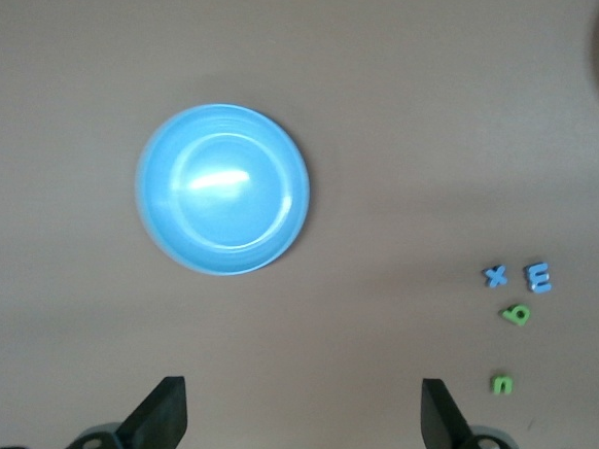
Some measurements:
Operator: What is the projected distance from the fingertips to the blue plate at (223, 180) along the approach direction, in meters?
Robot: 0.331m.
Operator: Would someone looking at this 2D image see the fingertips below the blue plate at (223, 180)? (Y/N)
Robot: Y.
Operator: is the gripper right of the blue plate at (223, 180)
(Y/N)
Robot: Y.
